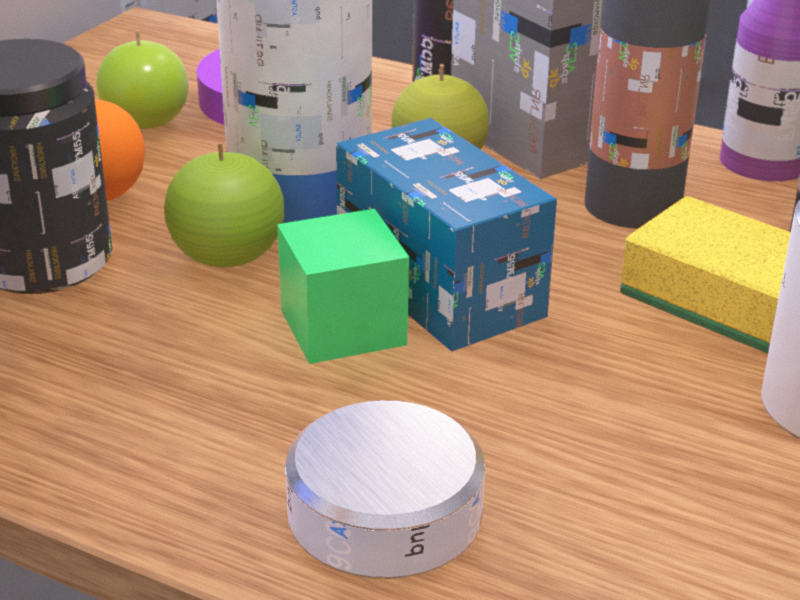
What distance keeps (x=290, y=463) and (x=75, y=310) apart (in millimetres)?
216

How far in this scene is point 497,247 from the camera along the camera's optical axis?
0.693 metres

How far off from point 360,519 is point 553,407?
0.508 ft

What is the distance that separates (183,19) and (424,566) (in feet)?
2.194

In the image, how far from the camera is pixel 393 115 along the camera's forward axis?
2.862ft

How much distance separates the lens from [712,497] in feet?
2.020

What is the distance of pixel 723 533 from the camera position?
596 mm

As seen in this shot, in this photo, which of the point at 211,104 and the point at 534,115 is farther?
the point at 211,104

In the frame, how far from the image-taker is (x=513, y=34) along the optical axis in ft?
2.807

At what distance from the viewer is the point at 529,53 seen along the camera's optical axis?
848 mm

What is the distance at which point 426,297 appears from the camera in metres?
0.716

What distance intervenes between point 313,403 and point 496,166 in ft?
0.539

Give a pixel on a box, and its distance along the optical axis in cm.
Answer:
[455,228], 67.3 cm

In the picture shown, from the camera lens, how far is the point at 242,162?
0.759 m

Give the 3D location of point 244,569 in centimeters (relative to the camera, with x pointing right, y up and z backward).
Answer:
(-6.5, -11.3, -57.4)

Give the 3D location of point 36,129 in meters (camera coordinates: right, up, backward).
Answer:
(-0.185, 0.087, -0.700)

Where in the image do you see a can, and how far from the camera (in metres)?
(385, 489), 0.564 metres

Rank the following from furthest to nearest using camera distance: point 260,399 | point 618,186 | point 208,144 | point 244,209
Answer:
point 208,144
point 618,186
point 244,209
point 260,399

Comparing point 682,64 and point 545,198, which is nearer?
point 545,198
